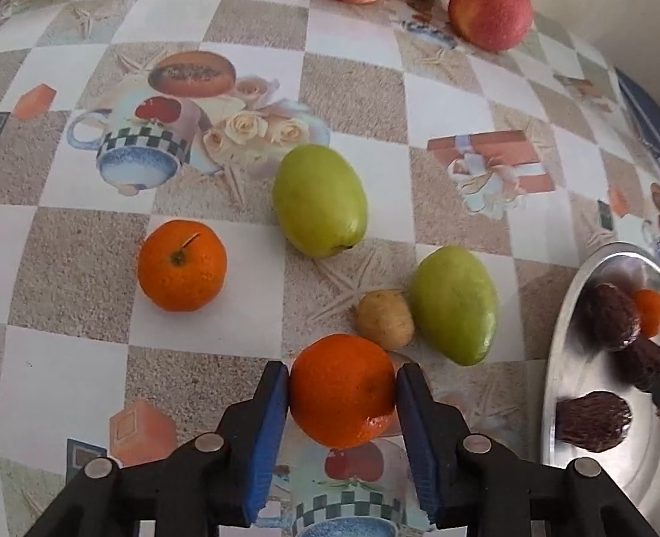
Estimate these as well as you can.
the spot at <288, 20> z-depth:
224 millimeters
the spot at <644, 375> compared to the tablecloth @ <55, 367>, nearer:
The tablecloth @ <55, 367>
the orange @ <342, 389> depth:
114 millimeters
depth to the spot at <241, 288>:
163 millimeters
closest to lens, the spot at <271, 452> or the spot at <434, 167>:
The spot at <271, 452>
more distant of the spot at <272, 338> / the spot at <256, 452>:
The spot at <272, 338>
